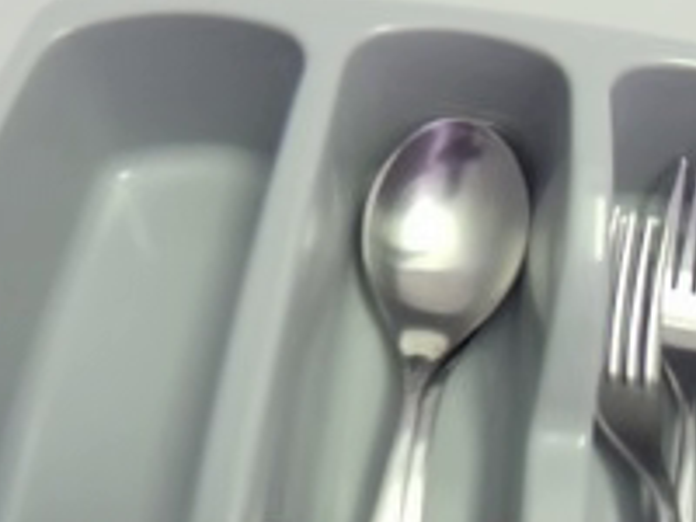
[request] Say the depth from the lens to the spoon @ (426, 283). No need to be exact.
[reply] About 20 centimetres
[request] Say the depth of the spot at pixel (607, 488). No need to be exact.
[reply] About 18 centimetres
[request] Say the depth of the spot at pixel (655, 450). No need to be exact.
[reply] About 18 centimetres
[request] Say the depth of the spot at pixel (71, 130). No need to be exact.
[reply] About 22 centimetres
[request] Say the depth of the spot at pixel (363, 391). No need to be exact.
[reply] About 20 centimetres
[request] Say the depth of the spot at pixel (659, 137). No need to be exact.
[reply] About 20 centimetres
